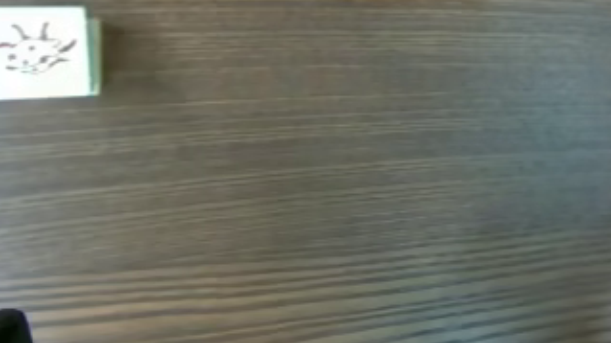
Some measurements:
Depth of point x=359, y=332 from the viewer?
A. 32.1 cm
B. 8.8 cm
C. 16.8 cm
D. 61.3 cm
A
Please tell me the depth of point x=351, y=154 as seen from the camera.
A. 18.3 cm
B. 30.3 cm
B
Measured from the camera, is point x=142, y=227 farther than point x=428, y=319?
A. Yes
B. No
B
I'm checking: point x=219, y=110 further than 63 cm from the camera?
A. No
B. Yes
A
